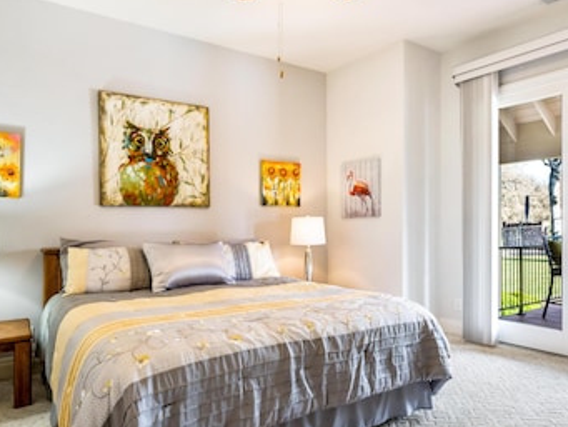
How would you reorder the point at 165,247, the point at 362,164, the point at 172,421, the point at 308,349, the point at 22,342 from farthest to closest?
the point at 362,164, the point at 165,247, the point at 22,342, the point at 308,349, the point at 172,421

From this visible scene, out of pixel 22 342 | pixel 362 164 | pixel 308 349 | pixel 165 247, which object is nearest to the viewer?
pixel 308 349

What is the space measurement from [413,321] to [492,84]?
256cm

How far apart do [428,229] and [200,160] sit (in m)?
2.34

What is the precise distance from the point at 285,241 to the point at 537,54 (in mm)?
2961

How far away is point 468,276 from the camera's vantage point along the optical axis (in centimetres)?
402

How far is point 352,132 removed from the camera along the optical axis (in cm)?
472

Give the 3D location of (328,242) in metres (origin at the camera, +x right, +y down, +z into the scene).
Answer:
(0.54, 0.34, 5.01)

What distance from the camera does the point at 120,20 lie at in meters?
3.99

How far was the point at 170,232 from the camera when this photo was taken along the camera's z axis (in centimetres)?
419

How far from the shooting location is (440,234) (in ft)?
14.4

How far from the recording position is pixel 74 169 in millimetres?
3797

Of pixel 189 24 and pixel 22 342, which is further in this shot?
pixel 189 24

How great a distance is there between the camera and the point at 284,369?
6.60ft

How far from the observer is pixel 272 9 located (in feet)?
12.0

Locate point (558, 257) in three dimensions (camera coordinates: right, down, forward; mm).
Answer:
(2355, 377, 3512)

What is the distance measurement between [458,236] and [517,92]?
56.6 inches

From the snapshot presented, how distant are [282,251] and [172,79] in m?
2.02

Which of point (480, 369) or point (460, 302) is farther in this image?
point (460, 302)

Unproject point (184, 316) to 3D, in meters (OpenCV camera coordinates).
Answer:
(-0.50, 0.53, 2.35)

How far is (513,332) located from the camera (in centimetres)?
383

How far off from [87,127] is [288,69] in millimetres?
2166

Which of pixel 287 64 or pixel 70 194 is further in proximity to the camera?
pixel 287 64
